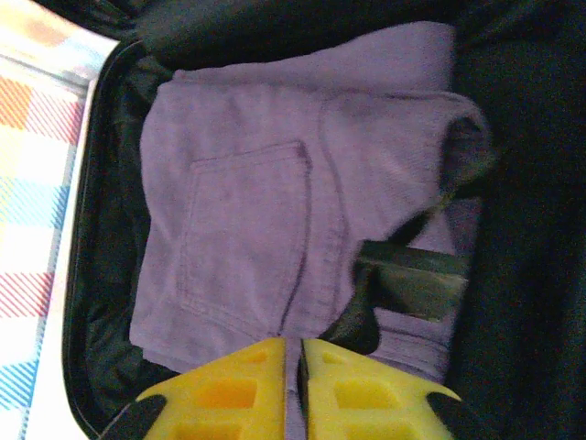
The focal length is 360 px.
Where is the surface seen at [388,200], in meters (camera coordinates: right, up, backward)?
(0.042, 0.009, -0.150)

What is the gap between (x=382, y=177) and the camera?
14.5cm

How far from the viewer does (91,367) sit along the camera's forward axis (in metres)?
0.331

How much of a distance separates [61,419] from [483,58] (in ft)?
2.331

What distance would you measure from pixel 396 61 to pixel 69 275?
0.323 m

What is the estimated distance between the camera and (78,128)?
725mm

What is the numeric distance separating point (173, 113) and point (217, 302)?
0.144 meters

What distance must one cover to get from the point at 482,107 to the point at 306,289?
0.126 metres

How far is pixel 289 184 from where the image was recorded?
0.220 meters

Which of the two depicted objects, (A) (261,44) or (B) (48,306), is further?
(B) (48,306)

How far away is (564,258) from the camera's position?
12.6cm

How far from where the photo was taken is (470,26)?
0.182 m

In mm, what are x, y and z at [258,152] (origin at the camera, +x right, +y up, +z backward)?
(-20, 45, -235)

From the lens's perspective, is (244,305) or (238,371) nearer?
(238,371)

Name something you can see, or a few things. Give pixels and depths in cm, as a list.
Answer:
- dark strap (412,276): 10.1 cm

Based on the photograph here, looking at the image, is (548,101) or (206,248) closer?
(548,101)

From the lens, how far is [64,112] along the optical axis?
706mm

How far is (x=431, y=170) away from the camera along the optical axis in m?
0.130
